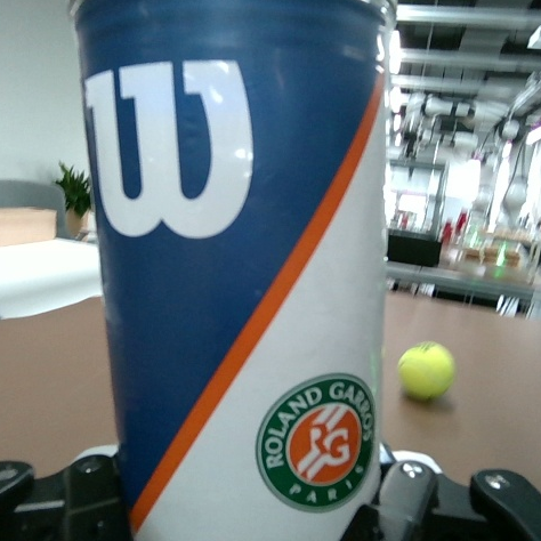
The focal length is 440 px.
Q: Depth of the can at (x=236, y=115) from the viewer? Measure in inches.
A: Depth: 2.7in.
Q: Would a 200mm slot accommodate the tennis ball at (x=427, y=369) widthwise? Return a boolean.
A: True
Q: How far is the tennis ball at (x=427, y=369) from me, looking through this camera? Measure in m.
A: Around 0.533m.
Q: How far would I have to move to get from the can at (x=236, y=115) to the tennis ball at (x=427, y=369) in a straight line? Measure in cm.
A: It's about 51.5cm.
